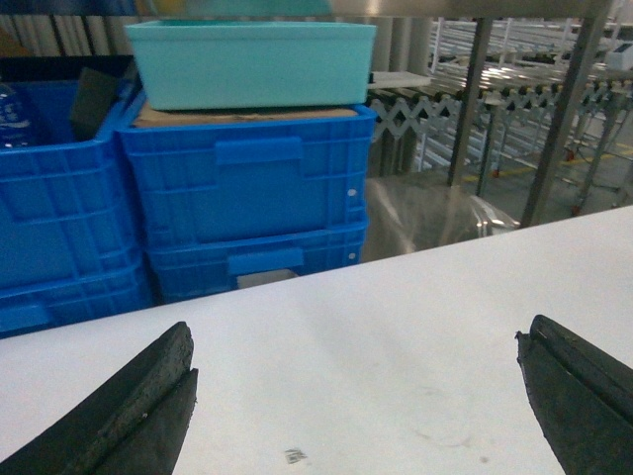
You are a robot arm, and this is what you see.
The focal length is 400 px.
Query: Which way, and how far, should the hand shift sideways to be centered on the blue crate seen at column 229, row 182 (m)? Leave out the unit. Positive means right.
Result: -0.127
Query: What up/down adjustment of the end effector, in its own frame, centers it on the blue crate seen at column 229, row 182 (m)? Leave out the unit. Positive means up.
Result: -0.118
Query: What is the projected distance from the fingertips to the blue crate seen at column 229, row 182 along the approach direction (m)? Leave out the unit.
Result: 0.404
